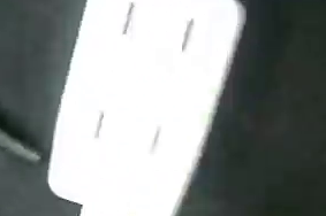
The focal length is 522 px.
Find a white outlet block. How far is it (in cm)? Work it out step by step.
Pixel: (146, 112)
Endpoints: (65, 88), (210, 129)
Apparent size = sqrt((210 - 65)**2 + (129 - 88)**2) = 151 px
True size ~ 3.5 cm
Depth = focal length * true size / apparent size = 522 * 3.5 / 151 = 12.1 cm
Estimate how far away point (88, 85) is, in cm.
12.1
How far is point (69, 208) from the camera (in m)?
0.138
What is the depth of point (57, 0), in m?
0.126
